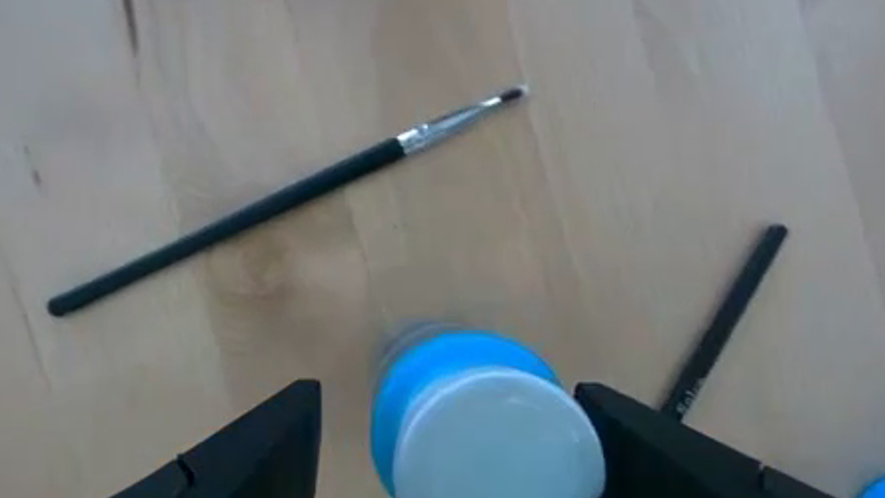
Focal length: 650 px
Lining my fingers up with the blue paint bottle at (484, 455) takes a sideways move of 3 mm right.
